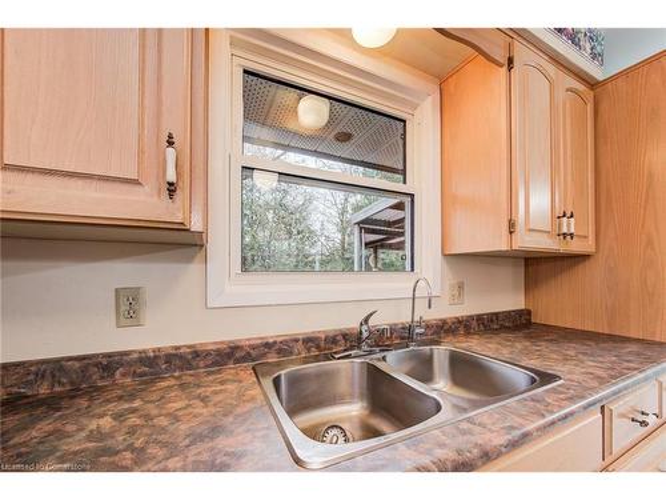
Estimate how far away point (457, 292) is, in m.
1.493
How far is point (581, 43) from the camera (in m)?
1.396
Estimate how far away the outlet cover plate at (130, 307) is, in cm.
87.0
